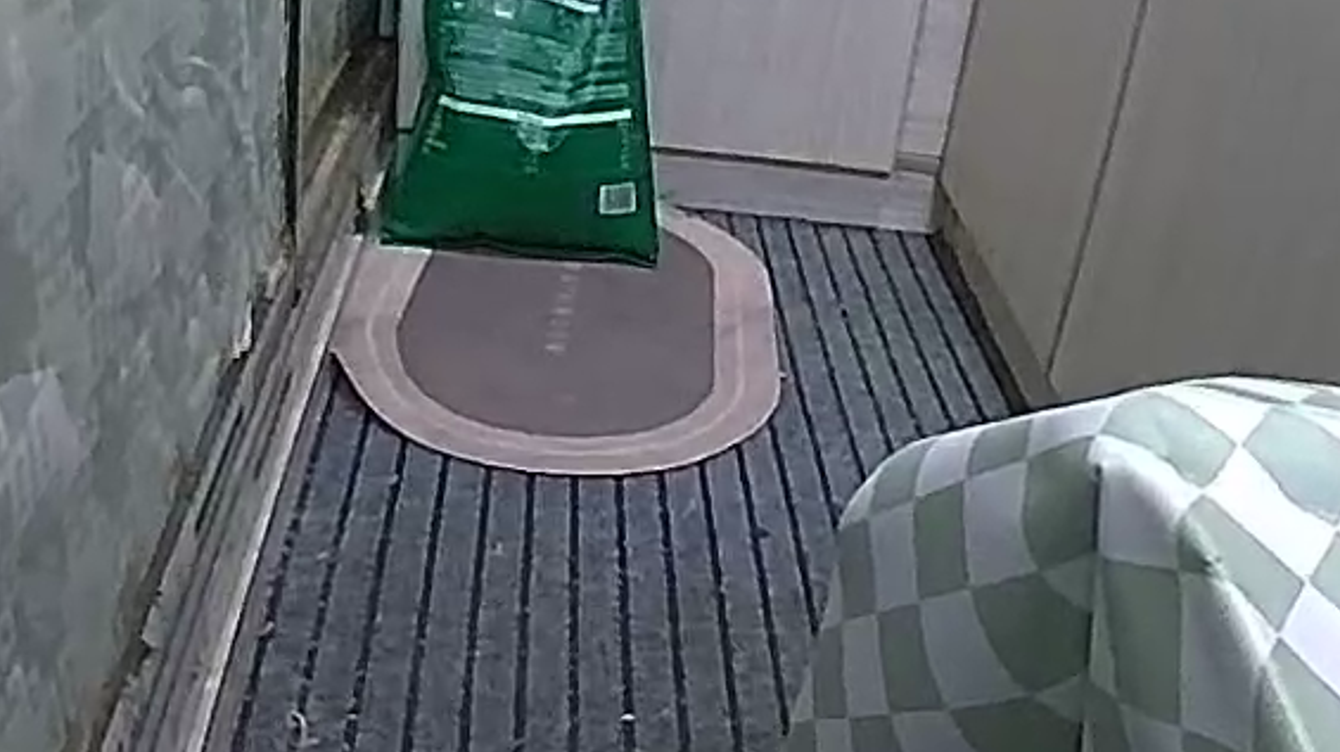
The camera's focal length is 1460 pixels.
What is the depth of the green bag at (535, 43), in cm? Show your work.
Real size ~ 21.1 cm
Edges: (423, 26), (644, 61)
Size in the image = sqrt((644 - 423)**2 + (61 - 26)**2) = 224 px
Depth = focal length * real size / size in the image = 1460 * 21.1 / 224 = 137.5 cm
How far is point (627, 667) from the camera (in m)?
0.92
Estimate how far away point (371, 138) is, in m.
1.38
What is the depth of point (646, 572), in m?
1.00
